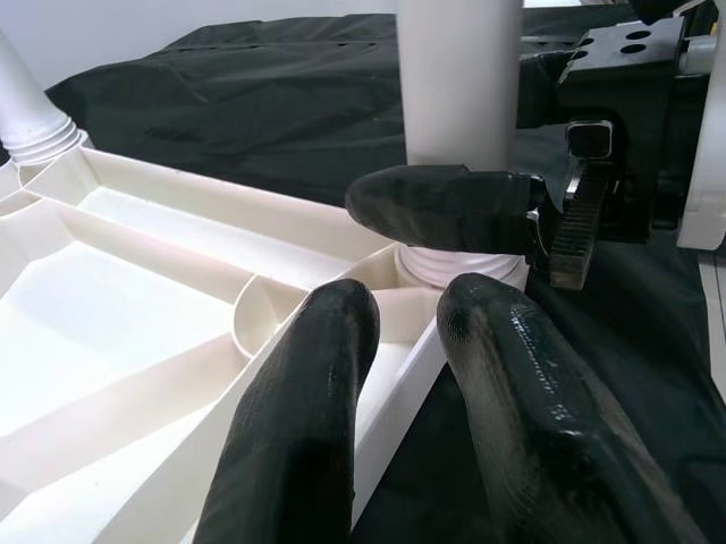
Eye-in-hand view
the spot at pixel (40,240) range from camera (cm) = 30.7
farther object (the spot at pixel (123,438) | the spot at pixel (593,179)) = spot at pixel (123,438)
distance from camera to the spot at pixel (517,269) (cm) = 18.7
the spot at pixel (19,266) observed depth (cm) = 30.0
